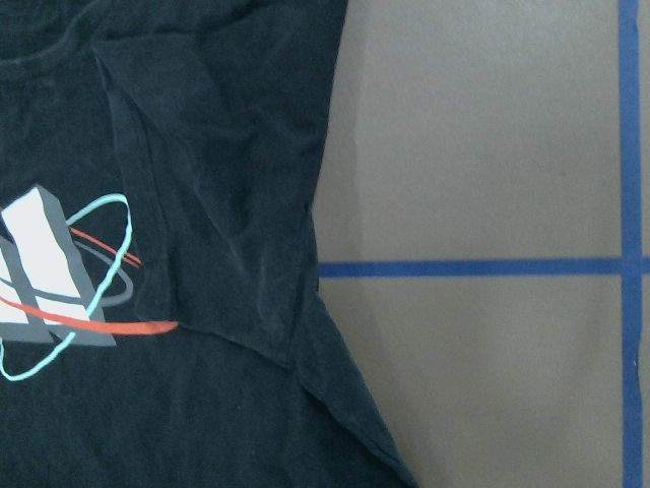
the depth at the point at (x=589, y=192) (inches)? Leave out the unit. 10.1
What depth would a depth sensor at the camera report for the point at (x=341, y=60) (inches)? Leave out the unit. 11.3
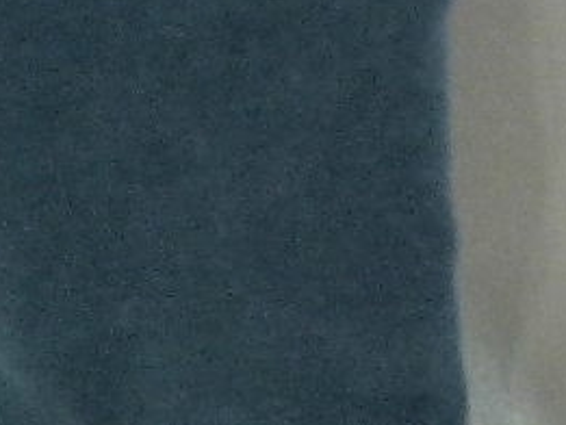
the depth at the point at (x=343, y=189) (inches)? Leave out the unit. 4.7
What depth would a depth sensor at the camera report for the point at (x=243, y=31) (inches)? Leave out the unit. 4.5
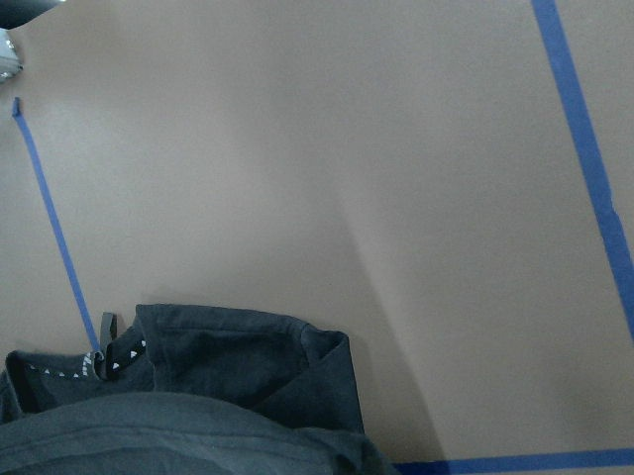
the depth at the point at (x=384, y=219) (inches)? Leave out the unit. 11.1
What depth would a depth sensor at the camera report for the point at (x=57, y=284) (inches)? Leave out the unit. 16.1
